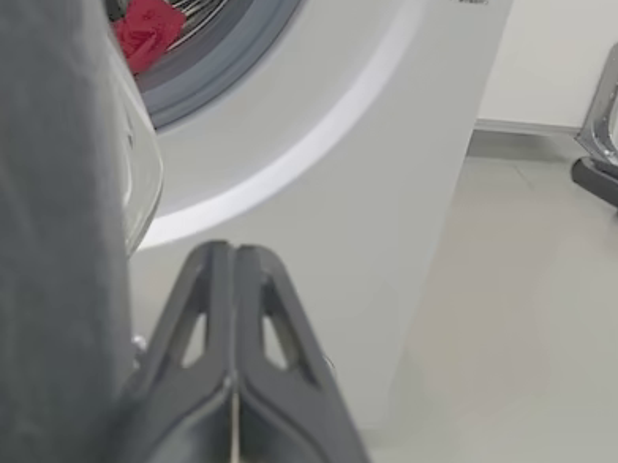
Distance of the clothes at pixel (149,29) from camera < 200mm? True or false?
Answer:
false
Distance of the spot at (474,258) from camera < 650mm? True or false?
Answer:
false
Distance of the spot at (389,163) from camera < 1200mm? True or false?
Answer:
true
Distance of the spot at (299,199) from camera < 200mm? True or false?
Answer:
false
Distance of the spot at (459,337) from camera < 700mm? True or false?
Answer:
false
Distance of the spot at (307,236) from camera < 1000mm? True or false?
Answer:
true
